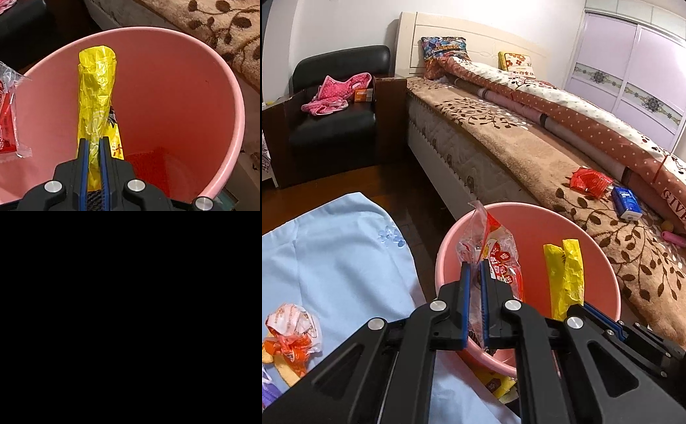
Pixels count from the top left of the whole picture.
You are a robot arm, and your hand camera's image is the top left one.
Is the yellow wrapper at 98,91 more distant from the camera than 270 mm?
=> no
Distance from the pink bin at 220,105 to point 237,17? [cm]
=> Looks like 13.9 cm.
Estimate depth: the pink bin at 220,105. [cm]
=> Close to 17.0 cm.
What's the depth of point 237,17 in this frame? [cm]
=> Roughly 23.4 cm from the viewpoint.
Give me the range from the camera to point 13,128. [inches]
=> It's 5.3 in away.
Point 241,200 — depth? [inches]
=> The camera is 13.5 in from point 241,200.
